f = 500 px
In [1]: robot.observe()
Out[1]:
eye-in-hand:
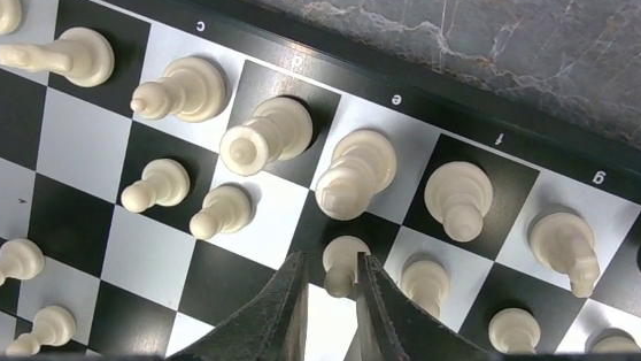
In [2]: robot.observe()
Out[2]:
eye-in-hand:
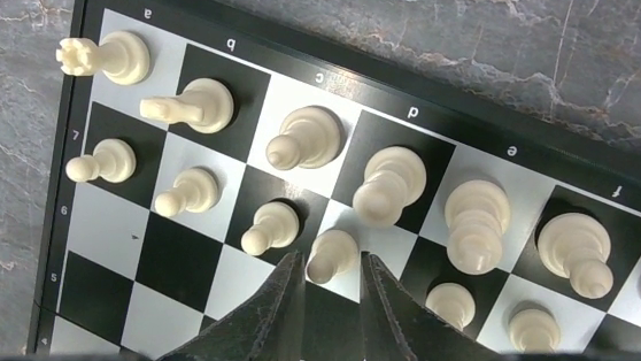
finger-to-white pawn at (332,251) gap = 13 millimeters
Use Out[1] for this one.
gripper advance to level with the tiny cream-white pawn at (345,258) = 9 millimeters
